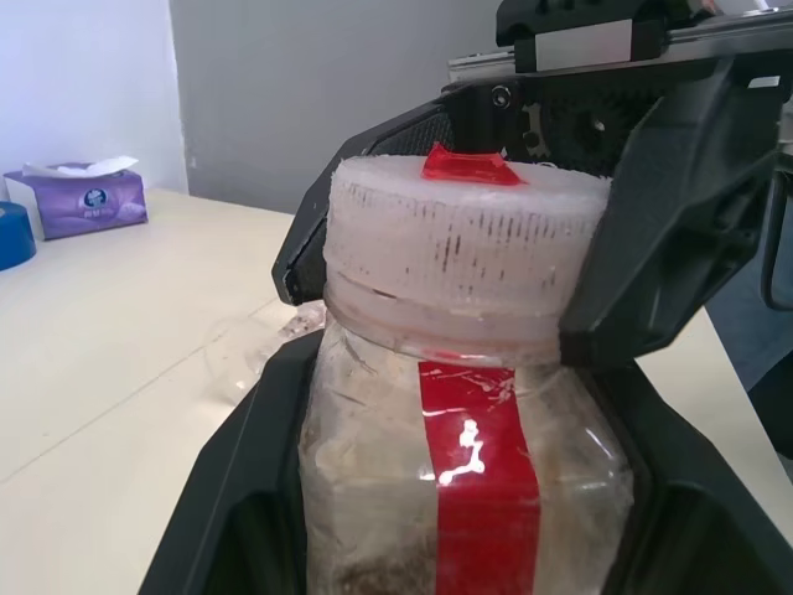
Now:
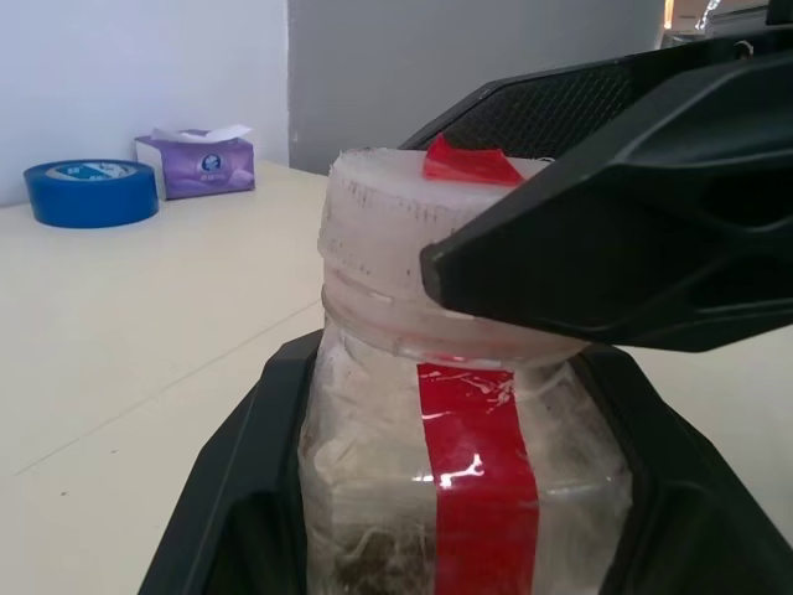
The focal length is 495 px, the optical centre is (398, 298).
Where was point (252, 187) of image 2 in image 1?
[145, 220]
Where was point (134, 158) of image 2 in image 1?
[5, 196]
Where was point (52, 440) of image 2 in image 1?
out of view
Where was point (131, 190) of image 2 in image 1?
[4, 232]
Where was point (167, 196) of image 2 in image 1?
[46, 236]
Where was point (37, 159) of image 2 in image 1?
out of view
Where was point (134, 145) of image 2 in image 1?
[4, 182]
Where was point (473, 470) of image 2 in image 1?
moved
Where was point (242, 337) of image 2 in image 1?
[122, 391]
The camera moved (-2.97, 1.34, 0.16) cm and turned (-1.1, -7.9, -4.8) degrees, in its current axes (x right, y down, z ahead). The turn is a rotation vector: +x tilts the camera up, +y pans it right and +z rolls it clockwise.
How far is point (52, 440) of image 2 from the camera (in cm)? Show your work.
Same point in image 1: out of view, so can't triangulate
Estimated depth ≈ 23.5 cm
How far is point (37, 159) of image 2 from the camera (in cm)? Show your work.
Same point in image 1: out of view, so can't triangulate
Estimated depth ≈ 54.9 cm
